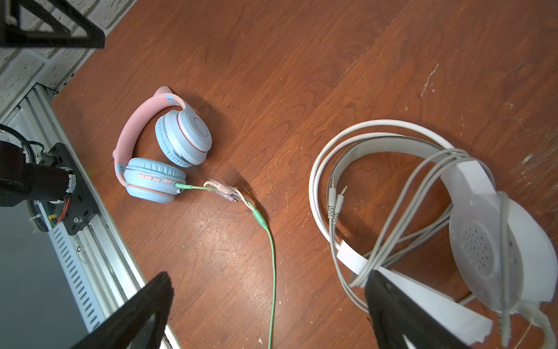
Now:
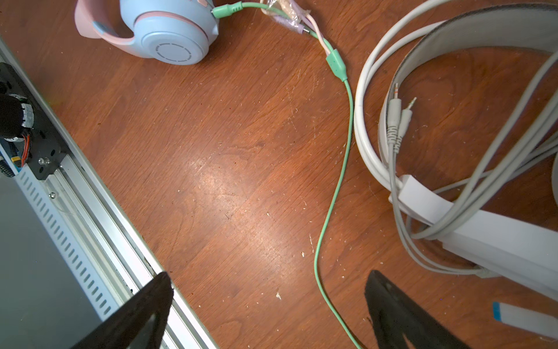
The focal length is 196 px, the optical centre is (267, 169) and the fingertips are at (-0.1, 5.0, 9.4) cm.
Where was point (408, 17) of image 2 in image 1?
[338, 137]
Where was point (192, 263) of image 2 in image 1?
[190, 311]
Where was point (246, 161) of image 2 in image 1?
[237, 224]
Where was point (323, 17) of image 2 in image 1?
[291, 125]
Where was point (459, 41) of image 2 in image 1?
[372, 150]
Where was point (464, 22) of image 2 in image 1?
[370, 142]
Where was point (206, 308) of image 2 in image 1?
out of view
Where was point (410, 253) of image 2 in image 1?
[352, 299]
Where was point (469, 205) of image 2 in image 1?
[375, 263]
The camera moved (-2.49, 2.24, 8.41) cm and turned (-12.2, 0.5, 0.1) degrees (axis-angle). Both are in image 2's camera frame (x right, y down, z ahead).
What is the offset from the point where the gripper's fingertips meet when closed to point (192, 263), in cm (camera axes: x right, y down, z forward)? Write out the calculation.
Match in image 1: (190, 311)
Lens distortion: small
Without the rotation = (190, 311) rotated by (12.2, -0.5, -0.1) degrees = (197, 256)
Parallax in y = 256 - 263 = -7 px, too small to triangulate
Depth ~ 25.7 cm
Right of the camera ~ -9.8 cm
Down from the camera ~ 11.5 cm
From the fingertips = (right, down, depth) - fingertips = (-9.8, 11.5, 25.7) - (-0.1, 5.0, 9.4) = (-9.7, 6.5, 16.3) cm
Between the fingers? no
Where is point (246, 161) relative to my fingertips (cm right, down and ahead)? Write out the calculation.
Match in image 1: (237, 224)
Lens distortion: small, but non-square pixels can throw off triangulation
Depth ~ 23.8 cm
Right of the camera = (x - centre x) * depth / focal length = (246 - 267) * 23.8 / 196 = -2.6 cm
Down from the camera = (y - centre y) * depth / focal length = (161 - 169) * 23.8 / 196 = -1.0 cm
From the fingertips = (right, down, depth) - fingertips = (-2.6, -1.0, 23.8) - (-0.1, 5.0, 9.4) = (-2.5, -6.0, 14.4) cm
Between the fingers? no
